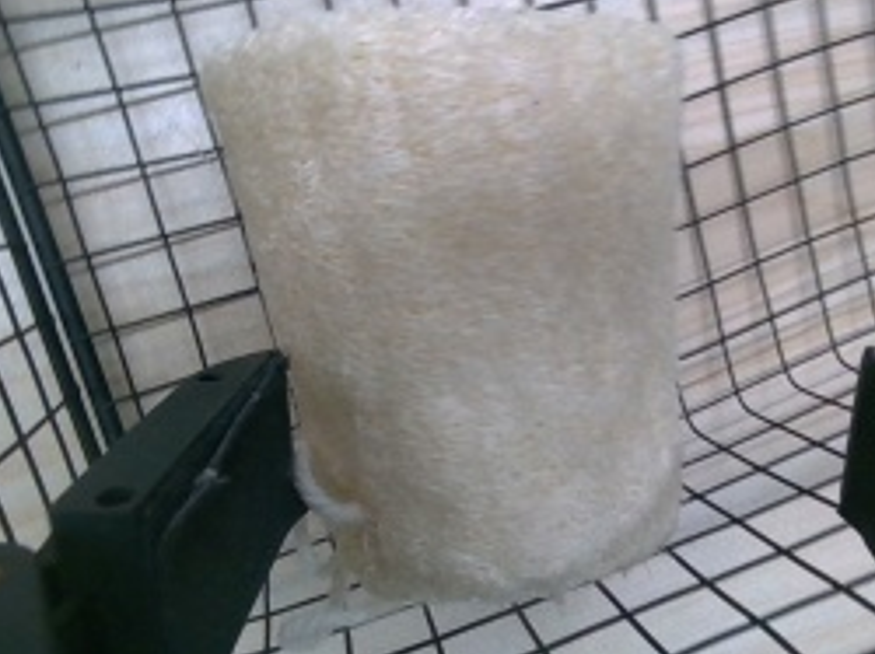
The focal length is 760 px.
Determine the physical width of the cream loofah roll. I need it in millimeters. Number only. 45
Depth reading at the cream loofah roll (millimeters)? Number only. 73
